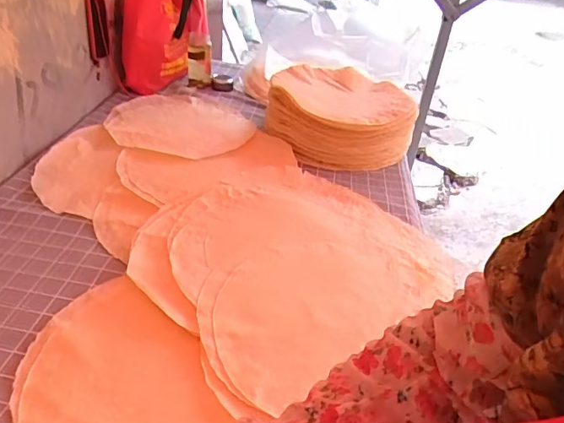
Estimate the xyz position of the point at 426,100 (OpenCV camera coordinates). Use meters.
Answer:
(0.546, -0.416, 1.777)

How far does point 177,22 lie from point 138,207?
30.20 inches

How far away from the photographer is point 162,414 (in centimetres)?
55.7

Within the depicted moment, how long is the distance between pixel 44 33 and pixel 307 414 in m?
1.036

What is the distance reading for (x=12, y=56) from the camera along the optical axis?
0.951 m

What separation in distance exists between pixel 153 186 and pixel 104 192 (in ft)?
0.302

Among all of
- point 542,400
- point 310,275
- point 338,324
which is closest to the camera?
point 542,400

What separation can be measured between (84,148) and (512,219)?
2022mm

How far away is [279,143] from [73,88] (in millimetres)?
526

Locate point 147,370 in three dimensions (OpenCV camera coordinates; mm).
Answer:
(-170, 201, 603)

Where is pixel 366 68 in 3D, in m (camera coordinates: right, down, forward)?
(0.285, -0.478, 1.584)

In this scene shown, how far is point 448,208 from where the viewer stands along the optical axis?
2308mm

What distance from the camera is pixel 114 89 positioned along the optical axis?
130.3 cm

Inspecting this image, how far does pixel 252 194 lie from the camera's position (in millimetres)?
928

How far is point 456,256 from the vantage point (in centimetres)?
201.9

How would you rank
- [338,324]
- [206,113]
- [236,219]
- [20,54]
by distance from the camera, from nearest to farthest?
[338,324], [236,219], [20,54], [206,113]

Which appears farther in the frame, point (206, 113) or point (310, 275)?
point (206, 113)

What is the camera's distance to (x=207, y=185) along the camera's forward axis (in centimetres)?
94.0

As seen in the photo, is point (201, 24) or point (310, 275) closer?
point (310, 275)

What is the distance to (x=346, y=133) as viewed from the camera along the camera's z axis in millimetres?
1051

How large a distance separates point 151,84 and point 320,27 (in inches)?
24.80

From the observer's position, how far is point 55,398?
56.2 cm

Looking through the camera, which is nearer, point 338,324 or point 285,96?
point 338,324
